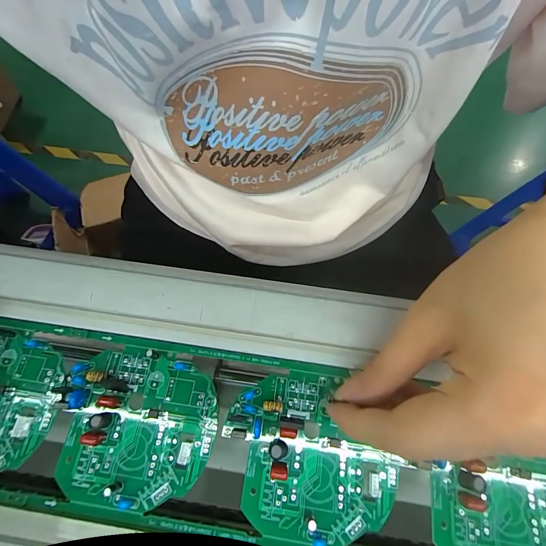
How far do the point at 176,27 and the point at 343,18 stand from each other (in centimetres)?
8.1

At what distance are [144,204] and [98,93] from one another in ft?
0.805

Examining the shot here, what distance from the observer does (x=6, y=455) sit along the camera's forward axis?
0.179m

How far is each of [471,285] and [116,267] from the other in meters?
0.202

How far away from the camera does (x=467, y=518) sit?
17.0 centimetres

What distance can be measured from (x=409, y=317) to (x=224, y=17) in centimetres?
17.0

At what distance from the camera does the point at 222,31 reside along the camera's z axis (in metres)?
0.162

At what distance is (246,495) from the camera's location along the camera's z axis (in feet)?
0.572

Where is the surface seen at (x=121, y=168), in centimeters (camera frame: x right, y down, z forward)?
(-58.6, -40.4, 122.3)

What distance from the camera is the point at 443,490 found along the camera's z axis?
0.175 meters

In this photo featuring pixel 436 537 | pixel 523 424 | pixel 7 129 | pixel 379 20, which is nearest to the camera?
pixel 523 424

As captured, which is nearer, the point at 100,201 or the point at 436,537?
the point at 436,537

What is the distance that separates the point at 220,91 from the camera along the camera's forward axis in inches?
7.63

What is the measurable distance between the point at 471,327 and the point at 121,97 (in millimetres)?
237

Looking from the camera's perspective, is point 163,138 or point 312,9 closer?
point 312,9

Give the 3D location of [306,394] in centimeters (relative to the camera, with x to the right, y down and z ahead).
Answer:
(2.0, 7.4, 19.3)

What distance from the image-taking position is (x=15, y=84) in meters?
1.177

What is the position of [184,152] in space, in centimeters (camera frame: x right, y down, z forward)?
(-6.4, -8.8, 23.1)

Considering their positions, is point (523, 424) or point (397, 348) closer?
point (523, 424)

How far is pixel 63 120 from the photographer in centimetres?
121.7

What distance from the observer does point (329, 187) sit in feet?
0.858

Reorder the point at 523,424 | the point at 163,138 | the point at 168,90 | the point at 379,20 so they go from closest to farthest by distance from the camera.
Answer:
1. the point at 523,424
2. the point at 379,20
3. the point at 168,90
4. the point at 163,138

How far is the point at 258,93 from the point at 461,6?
109 mm
